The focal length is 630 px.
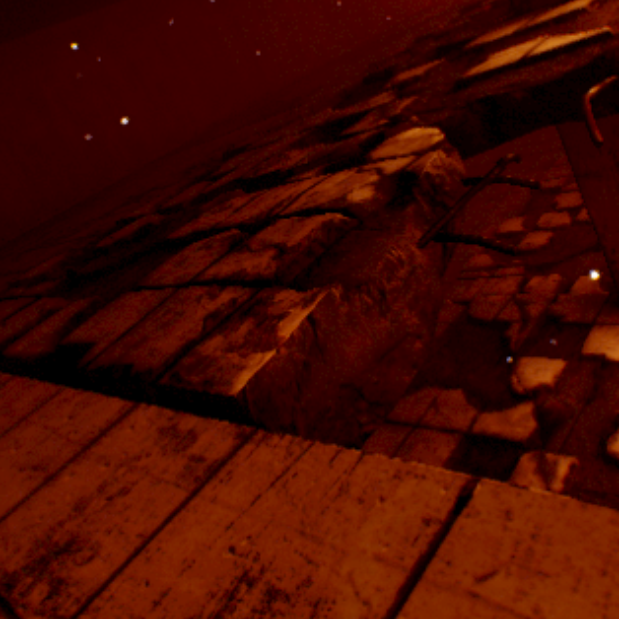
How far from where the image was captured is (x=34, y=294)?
13.4 ft

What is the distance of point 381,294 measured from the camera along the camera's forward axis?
206 cm

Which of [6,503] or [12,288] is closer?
[6,503]

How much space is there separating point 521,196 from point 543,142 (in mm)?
2472

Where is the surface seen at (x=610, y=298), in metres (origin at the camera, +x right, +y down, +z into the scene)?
(3.04, -0.16, 6.60)

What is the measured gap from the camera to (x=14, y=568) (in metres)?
1.39

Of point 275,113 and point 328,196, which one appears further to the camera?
point 275,113

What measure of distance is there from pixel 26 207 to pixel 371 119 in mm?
7178

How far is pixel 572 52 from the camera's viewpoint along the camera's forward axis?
328 centimetres

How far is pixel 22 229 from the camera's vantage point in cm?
931

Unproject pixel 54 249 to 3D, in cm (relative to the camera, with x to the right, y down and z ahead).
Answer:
(-246, -60, 592)

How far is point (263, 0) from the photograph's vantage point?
12.4 metres

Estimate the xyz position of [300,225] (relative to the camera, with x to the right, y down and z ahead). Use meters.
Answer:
(-0.04, -0.36, 2.61)

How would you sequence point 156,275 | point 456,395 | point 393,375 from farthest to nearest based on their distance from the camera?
point 456,395, point 156,275, point 393,375

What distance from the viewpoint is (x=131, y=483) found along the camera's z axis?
58.0 inches

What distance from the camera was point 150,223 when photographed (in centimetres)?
450

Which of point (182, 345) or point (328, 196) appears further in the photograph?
point (328, 196)

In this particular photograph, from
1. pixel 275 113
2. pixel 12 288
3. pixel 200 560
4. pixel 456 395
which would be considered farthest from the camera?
pixel 275 113

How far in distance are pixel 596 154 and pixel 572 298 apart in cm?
184

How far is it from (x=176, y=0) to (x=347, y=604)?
478 inches

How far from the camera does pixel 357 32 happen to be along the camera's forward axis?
564 inches

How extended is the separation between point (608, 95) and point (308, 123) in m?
2.53

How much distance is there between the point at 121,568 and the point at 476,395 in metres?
5.51
